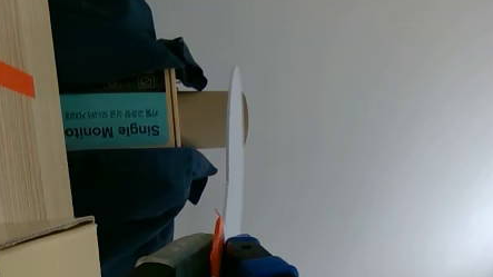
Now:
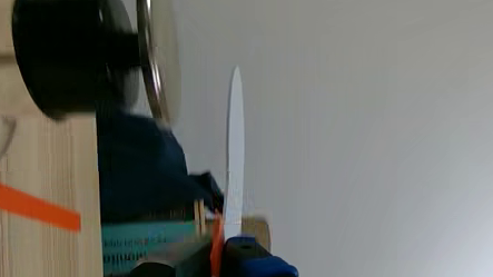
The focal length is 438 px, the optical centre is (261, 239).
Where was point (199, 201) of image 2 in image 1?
[170, 71]
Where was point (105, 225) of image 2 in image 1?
[64, 94]
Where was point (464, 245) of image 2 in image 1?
[444, 133]
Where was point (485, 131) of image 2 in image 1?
[484, 6]
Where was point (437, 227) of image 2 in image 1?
[420, 113]
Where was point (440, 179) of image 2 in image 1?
[428, 60]
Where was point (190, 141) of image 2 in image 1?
[158, 4]
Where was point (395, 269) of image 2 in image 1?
[373, 157]
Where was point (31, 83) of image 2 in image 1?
moved
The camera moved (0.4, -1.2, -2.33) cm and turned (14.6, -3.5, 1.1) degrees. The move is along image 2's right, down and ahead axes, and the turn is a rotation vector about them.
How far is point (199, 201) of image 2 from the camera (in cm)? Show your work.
In image 1: (170, 71)
Lens distortion: small
With the camera's turn undone = (170, 71) rotated by (-14.6, 3.5, -1.1) degrees = (200, 192)
Shift in y = 192 − 201 = -9 px, too small to triangulate
Estimated depth ≈ 60.3 cm
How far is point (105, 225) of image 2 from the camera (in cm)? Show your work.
In image 1: (64, 94)
Lens distortion: small
With the camera's turn undone = (64, 94) rotated by (-14.6, 3.5, -1.1) degrees = (102, 216)
Shift in y = 216 − 225 = -9 px, too small to triangulate
Estimated depth ≈ 57.4 cm
